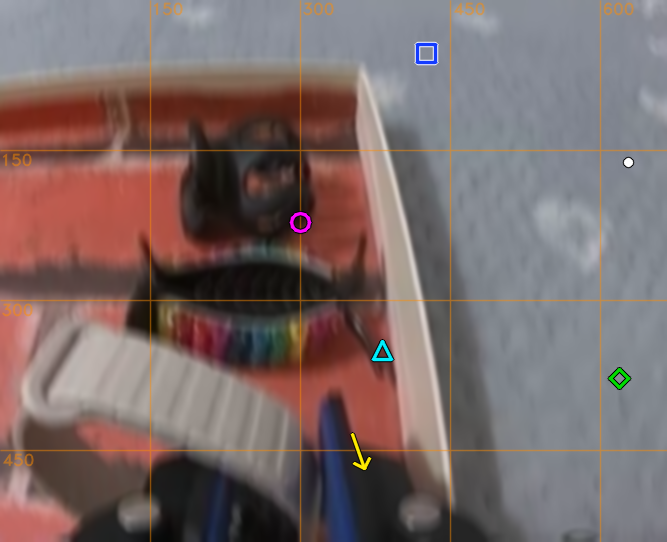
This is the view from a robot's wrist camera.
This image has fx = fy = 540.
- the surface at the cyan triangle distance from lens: 18 cm
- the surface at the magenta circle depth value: 20 cm
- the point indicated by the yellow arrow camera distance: 9 cm
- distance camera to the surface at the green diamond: 18 cm
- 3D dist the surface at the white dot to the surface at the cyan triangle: 19 cm
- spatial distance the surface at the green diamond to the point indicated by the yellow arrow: 13 cm
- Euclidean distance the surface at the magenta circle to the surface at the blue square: 19 cm
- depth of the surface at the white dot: 26 cm
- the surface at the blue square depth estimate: 32 cm
